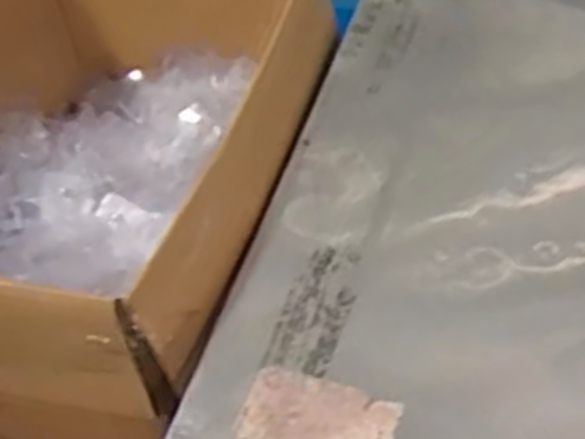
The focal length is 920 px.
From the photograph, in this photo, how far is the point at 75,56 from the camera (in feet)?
4.186

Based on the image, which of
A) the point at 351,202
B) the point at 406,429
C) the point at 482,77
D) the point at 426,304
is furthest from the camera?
the point at 482,77

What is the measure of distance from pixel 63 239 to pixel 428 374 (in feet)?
1.456

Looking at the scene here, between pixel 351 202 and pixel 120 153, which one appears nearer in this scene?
pixel 351 202

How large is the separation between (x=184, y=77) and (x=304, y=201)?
15.21 inches

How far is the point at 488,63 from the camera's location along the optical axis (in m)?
1.066

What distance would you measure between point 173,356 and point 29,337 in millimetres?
121

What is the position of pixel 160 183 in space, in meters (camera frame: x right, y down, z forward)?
(-0.145, -0.039, 1.034)

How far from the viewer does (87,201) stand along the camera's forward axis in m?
1.042

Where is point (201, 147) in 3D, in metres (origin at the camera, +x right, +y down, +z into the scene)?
(-0.103, -0.082, 1.064)

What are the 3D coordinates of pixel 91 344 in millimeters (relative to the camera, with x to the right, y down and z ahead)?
(-170, 107, 783)

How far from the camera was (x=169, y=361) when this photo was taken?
31.73 inches

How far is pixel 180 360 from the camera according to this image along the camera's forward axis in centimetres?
81.6

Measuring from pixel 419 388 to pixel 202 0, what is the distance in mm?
648

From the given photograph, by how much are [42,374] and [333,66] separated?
523 mm

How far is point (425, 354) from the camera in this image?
31.58 inches

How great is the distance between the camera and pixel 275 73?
3.000 ft

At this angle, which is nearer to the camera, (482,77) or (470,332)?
(470,332)

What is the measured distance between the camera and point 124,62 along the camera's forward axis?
1301 mm

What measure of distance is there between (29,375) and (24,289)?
0.375 ft

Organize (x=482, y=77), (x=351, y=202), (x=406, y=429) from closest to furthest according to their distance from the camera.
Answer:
(x=406, y=429)
(x=351, y=202)
(x=482, y=77)

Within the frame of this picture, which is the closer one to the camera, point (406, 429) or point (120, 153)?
point (406, 429)

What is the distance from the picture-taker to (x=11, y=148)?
1085 millimetres
